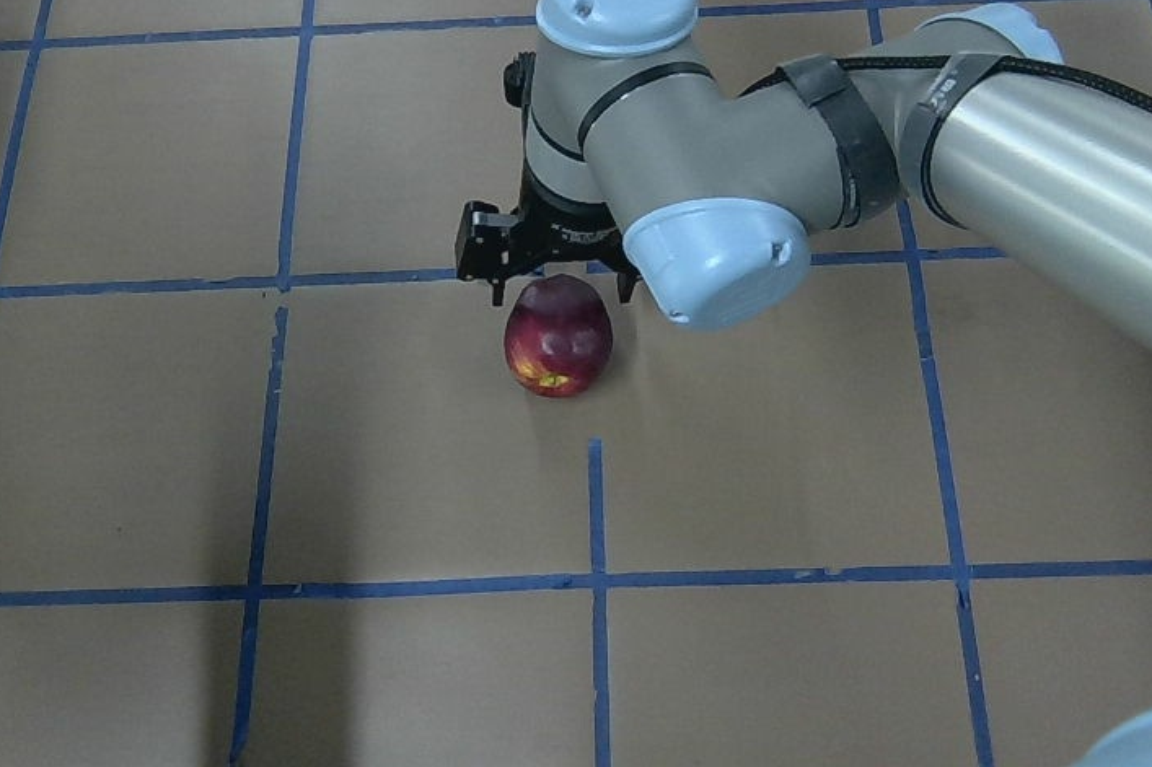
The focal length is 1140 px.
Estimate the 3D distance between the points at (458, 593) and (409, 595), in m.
0.035
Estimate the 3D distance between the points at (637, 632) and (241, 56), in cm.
58.8
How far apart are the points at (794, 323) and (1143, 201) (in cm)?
46.6
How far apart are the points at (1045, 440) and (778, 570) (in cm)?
21.4
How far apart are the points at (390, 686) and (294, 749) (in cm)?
7.2
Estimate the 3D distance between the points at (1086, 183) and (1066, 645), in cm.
45.2
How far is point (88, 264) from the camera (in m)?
0.908
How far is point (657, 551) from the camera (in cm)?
79.1
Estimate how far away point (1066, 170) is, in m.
0.428
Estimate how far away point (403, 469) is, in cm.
82.7
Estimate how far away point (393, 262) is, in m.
0.899
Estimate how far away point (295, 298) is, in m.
0.886
